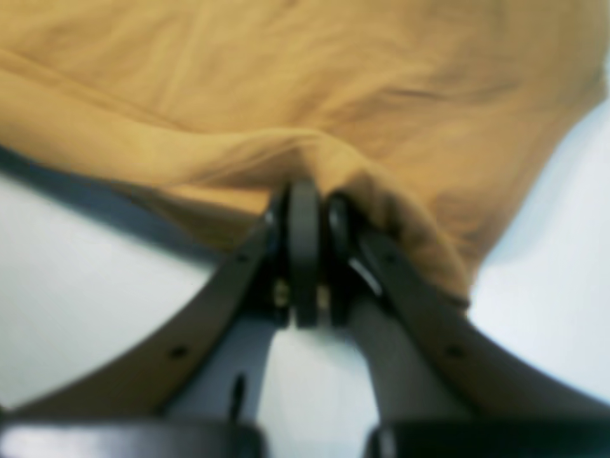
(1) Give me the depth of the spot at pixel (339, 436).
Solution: It's roughly 8.8 in from the lens.
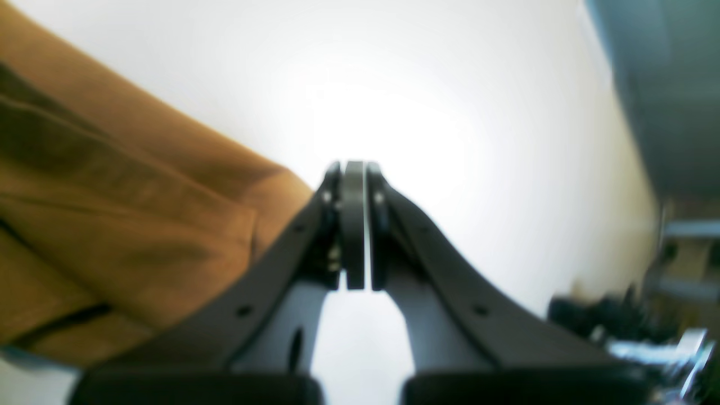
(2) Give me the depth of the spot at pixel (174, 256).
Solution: It's roughly 6.6 in from the lens.
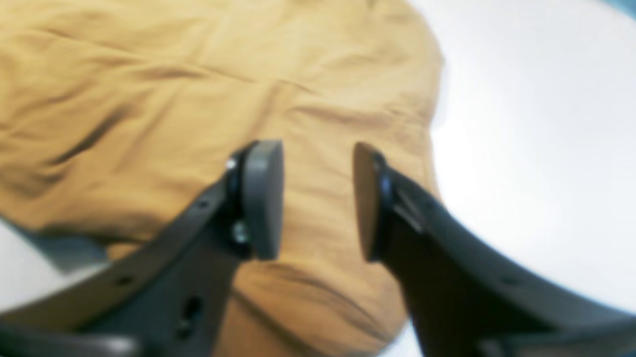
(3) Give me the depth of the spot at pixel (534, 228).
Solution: It's roughly 9.8 in from the lens.
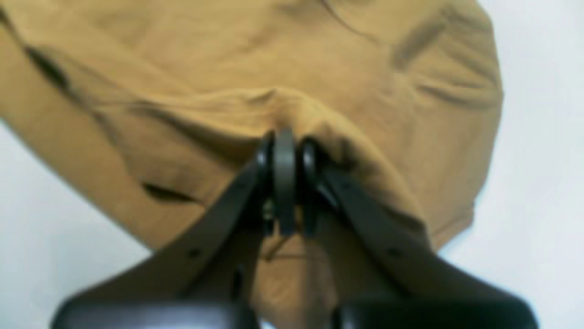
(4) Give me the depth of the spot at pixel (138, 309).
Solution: It's roughly 1.4 in from the lens.
